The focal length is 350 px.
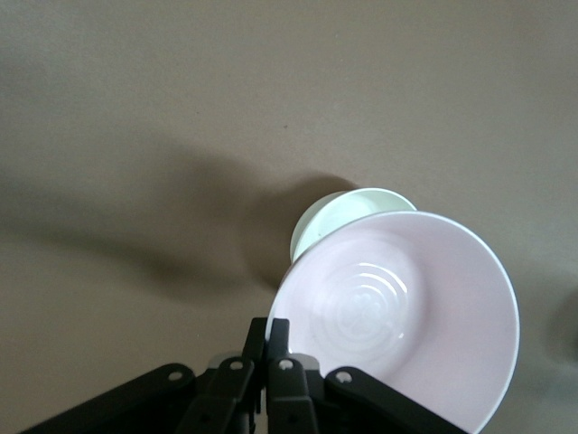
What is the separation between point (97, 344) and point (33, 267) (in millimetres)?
76

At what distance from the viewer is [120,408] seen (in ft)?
0.311

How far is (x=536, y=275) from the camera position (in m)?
0.390

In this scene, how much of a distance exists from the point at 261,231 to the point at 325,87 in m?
0.125

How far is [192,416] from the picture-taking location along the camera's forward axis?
8.6 centimetres

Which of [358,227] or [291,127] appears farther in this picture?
[291,127]

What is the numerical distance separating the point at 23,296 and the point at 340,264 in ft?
0.753

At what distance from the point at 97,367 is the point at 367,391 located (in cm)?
25.7

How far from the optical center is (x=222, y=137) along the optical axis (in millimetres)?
263

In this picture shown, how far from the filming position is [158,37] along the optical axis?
235 mm

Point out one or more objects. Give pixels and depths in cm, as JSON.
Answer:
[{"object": "pink bowl", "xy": [406, 316], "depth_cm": 19.7}, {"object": "white bowl", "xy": [339, 217], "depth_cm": 28.4}]

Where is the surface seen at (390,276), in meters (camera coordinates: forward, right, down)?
(0.192, 0.054, 0.030)

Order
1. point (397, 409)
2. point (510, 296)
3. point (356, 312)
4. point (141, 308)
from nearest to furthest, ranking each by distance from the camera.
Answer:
point (397, 409), point (510, 296), point (356, 312), point (141, 308)

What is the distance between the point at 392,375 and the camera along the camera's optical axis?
193mm

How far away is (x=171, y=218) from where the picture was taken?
26.6cm

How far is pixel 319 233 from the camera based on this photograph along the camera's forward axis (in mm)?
282

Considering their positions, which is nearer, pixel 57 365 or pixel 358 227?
pixel 358 227

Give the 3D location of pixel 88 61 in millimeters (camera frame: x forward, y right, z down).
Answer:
(227, -134, -105)
